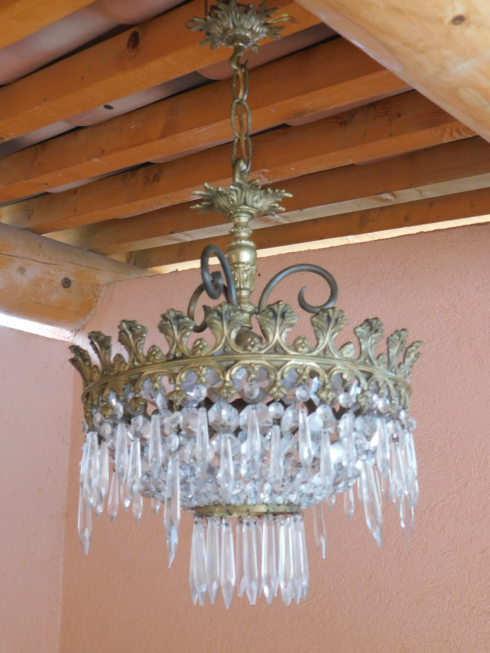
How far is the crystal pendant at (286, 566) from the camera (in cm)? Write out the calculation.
Endpoints: (286, 517), (286, 605)
True span ≈ 9.1 cm
Span in pixels = 605 − 517 = 88 px
Focal length ≈ 850 px
Depth = focal length × true span / span in pixels = 850 × 9.1 / 88 = 87.9 cm
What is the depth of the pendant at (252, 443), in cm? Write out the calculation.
Endpoints: (255, 407), (251, 471)
True span ≈ 5.9 cm
Span in pixels = √((255 − 251)² + (471 − 407)²) = 64 px
Depth = focal length × true span / span in pixels = 850 × 5.9 / 64 = 78.4 cm
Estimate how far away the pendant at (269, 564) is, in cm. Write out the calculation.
Endpoints: (269, 513), (269, 603)
True span ≈ 9.5 cm
Span in pixels = 603 − 513 = 90 px
Depth = focal length × true span / span in pixels = 850 × 9.5 / 90 = 89.7 cm
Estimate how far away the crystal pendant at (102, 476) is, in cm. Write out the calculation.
Endpoints: (105, 441), (102, 503)
True span ≈ 6.1 cm
Span in pixels = √((105 − 102)² + (503 − 441)²) = 62 px
Depth = focal length × true span / span in pixels = 850 × 6.1 / 62 = 83.6 cm
